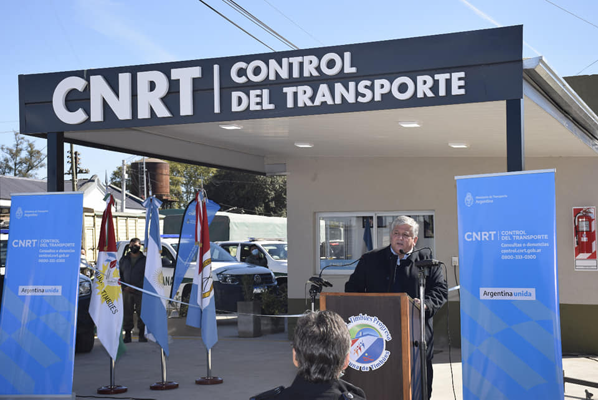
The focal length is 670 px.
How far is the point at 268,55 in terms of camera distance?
21.9 feet

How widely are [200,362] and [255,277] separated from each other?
4.04m

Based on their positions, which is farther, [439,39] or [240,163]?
[240,163]

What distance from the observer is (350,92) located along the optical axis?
637 centimetres

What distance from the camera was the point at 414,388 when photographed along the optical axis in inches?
214

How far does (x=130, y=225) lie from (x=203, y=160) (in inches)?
1070

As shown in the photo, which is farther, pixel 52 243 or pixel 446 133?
pixel 446 133

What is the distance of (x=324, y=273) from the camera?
11.8m

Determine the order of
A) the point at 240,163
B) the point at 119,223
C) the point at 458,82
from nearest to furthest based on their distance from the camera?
the point at 458,82
the point at 240,163
the point at 119,223

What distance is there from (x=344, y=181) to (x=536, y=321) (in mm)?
6759

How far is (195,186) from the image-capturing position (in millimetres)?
58156

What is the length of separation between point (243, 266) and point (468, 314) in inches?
387

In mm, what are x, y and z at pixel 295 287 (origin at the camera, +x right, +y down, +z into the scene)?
(-61, 1557, 12000)

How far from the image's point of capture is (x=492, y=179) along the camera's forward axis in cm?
552

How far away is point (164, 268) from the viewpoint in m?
14.7

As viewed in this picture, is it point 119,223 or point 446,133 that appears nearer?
point 446,133

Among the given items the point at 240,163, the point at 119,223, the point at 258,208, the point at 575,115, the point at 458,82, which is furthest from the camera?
the point at 258,208

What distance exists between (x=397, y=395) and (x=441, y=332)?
6.02m

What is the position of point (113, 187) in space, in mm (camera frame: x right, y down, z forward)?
(-15815, -1063, 57375)

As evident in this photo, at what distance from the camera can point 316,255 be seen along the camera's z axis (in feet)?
39.1

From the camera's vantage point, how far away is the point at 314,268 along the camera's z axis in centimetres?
1191

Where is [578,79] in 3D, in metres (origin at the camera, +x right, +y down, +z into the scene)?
(4.55, -1.96, 10.95)

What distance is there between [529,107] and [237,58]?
2.92 meters
